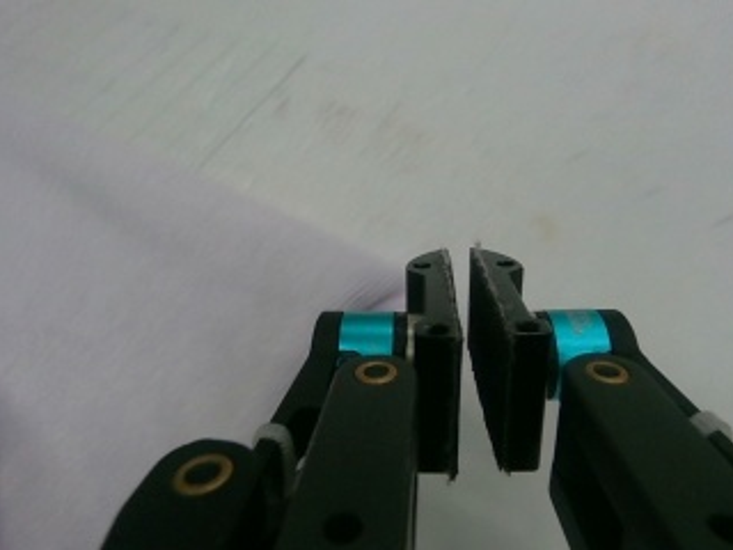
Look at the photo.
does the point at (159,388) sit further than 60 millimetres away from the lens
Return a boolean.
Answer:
True
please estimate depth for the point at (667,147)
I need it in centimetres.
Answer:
Along the camera's viewing axis, the point at (667,147) is 16.0 centimetres out.
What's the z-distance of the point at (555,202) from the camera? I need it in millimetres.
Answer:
From the lens, the point at (555,202) is about 156 millimetres away.
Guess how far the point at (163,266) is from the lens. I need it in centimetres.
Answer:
The point at (163,266) appears at a camera distance of 17.0 centimetres.
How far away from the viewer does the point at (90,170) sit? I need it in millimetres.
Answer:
Relative to the camera, the point at (90,170) sits at a depth of 203 millimetres.
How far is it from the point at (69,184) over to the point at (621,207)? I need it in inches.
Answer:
A straight line from the point at (69,184) to the point at (621,207) would be 7.9 inches long.
